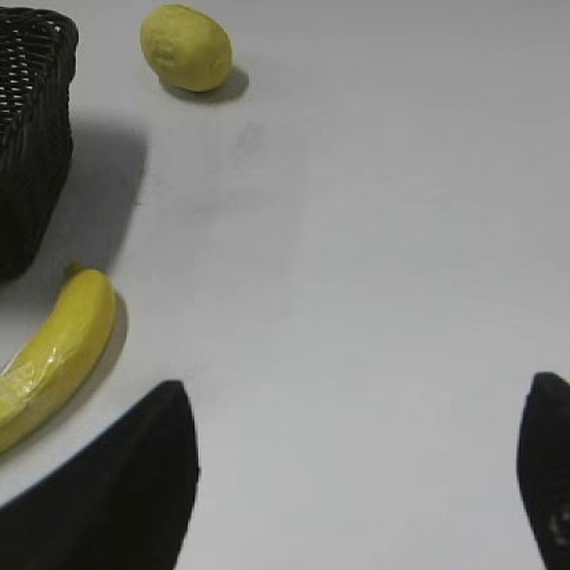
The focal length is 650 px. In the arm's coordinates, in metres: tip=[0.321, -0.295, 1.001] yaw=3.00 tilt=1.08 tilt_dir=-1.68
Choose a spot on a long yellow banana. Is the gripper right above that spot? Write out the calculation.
Long yellow banana: pixel (32, 380)
Going straight down, the gripper lands: below the picture
Error right in the picture ≈ -0.183 m
Error up in the picture ≈ 0.127 m
Picture right, in the arm's axes = (cos(yaw), sin(yaw)) = (cos(3.00), sin(3.00)) = (-0.990, 0.141)
Picture up, in the arm's axes = (-sin(yaw), cos(yaw)) = (-0.141, -0.990)
Move = error right × picture right + error up × picture up = -0.183 × (-0.990, 0.141) + 0.127 × (-0.141, -0.990) = (0.163, -0.152) m
New position = tip + move = (0.321, -0.295) + (0.163, -0.152) = (0.484, -0.447) m
Length of the move = √(0.163² + (-0.152)²) = 0.223 m
Lined up (within 0.02 m)? 0.223 ≥ 0.02, so no
